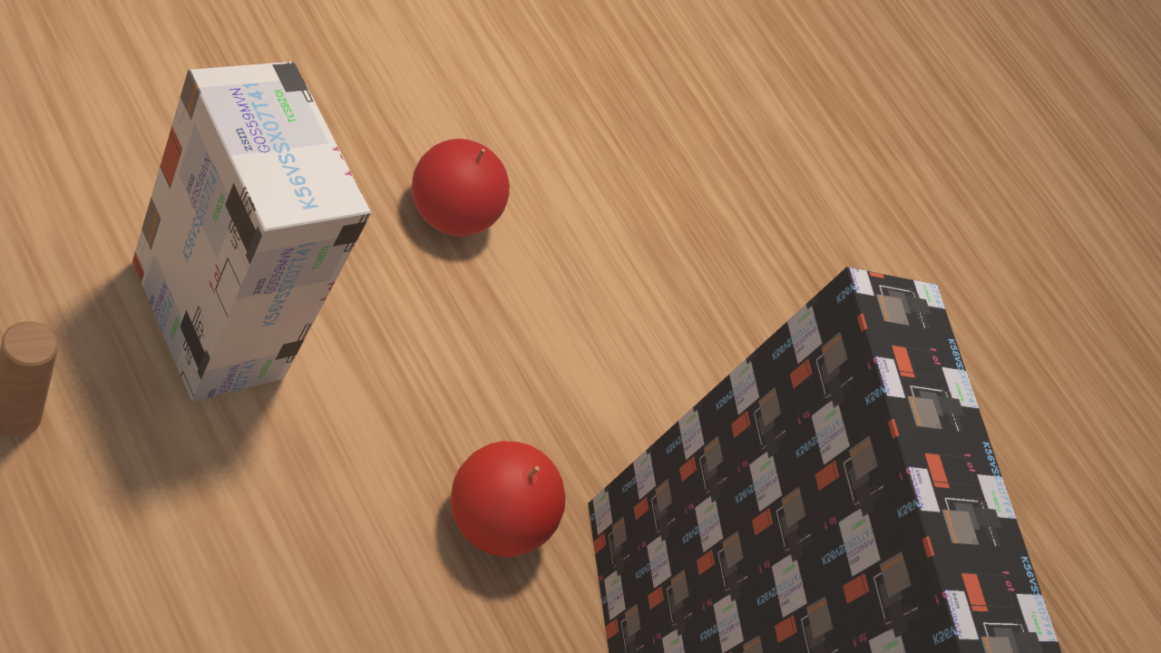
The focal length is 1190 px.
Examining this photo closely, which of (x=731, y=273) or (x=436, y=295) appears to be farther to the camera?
(x=731, y=273)

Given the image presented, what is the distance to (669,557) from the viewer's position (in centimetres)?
65.6

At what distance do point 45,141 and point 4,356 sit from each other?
20.7cm

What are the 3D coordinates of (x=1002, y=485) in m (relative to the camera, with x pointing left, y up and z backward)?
(-0.184, -0.069, -0.519)

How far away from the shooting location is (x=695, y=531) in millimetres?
636

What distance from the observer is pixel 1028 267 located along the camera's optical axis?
1.12 metres

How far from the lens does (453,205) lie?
775 mm

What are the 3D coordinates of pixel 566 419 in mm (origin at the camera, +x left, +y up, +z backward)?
(9, -61, -780)

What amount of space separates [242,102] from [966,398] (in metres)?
0.37

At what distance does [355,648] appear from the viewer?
25.02 inches

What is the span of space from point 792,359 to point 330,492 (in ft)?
0.90

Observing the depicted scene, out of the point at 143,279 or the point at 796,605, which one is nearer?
the point at 796,605

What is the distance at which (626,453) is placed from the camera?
787 millimetres

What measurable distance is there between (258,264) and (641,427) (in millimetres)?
322

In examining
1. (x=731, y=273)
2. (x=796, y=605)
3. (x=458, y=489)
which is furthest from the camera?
(x=731, y=273)

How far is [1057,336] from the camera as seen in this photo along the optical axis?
3.542 feet

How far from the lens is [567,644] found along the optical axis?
2.275 ft
